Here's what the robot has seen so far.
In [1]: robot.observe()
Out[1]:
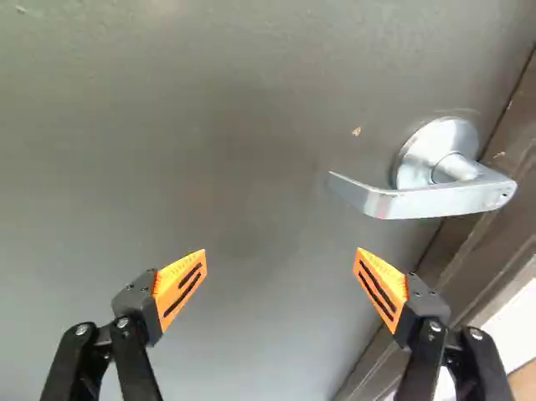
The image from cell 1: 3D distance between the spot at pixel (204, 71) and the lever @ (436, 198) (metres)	0.187
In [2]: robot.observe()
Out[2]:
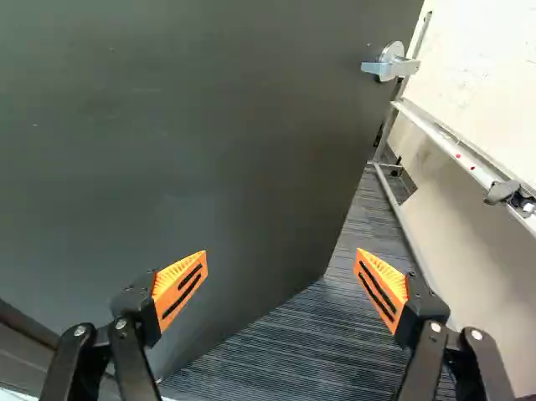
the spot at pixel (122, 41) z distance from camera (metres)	0.225
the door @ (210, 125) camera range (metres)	0.336
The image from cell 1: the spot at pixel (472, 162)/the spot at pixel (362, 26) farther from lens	spot at pixel (472, 162)
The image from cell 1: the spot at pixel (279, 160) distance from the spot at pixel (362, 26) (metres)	0.110
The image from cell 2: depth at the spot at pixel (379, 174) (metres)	1.786
